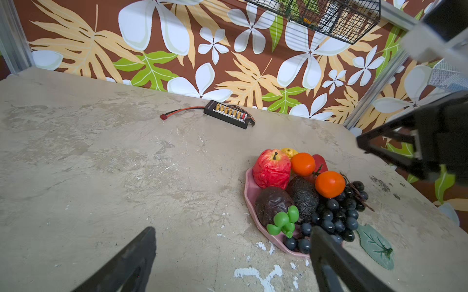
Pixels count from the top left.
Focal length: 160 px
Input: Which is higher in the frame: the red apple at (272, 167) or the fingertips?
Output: In the frame, the red apple at (272, 167) appears higher than the fingertips.
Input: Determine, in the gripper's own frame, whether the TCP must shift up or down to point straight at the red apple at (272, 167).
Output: In the tool frame, the vertical direction toward the red apple at (272, 167) is down.
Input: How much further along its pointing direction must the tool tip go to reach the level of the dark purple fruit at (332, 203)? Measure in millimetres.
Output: 136 millimetres from the fingertips.
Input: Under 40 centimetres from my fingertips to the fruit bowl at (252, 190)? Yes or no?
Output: Yes
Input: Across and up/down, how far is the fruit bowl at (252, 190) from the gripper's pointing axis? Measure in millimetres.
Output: The alignment correction needed for the fruit bowl at (252, 190) in the tool frame is 38 millimetres to the right and 126 millimetres down.
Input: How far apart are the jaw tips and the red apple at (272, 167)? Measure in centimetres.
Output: Approximately 20.5 centimetres.
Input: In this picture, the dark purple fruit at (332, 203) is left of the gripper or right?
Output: Right.
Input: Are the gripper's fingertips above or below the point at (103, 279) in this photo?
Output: In the photo, the gripper's fingertips are above the point at (103, 279).
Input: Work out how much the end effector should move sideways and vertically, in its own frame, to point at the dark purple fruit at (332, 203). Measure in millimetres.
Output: You'd move 163 millimetres to the right and 114 millimetres down.
